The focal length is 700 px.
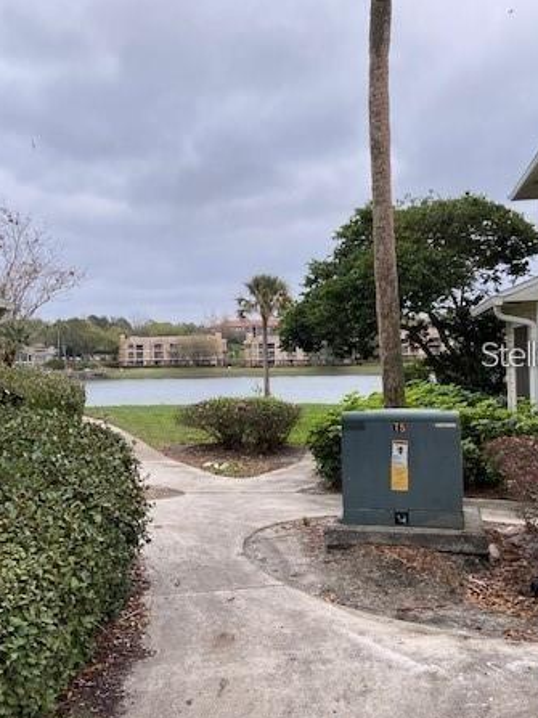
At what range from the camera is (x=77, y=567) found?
2775mm

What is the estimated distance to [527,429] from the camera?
8300mm

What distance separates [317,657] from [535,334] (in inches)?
321

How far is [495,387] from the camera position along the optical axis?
1892 centimetres

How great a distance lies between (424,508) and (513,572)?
31.0 inches

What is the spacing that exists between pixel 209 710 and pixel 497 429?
629 centimetres

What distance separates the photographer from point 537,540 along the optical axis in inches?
224

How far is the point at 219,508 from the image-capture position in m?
7.55

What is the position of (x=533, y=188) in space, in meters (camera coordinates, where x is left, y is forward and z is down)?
(-5.94, 15.93, -3.82)

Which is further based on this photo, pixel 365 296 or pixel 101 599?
pixel 365 296

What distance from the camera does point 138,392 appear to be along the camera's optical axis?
25811mm

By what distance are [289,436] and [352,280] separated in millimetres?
5767

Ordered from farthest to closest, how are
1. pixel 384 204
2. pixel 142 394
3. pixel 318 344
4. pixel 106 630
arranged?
pixel 142 394 > pixel 318 344 > pixel 384 204 > pixel 106 630

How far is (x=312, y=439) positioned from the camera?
941 centimetres

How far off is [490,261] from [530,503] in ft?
51.5

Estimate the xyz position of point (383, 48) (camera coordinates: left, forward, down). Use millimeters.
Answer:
(-1369, 8470, -3731)

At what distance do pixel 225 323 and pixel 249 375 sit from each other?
516 inches

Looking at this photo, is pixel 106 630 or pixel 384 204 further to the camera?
pixel 384 204

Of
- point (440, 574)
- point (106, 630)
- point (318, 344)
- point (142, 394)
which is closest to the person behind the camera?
point (106, 630)

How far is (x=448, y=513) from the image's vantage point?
5572 millimetres

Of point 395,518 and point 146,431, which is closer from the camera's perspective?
point 395,518

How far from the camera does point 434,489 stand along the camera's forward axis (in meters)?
5.59

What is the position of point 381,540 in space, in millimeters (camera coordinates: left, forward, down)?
(-874, 5514, 1413)
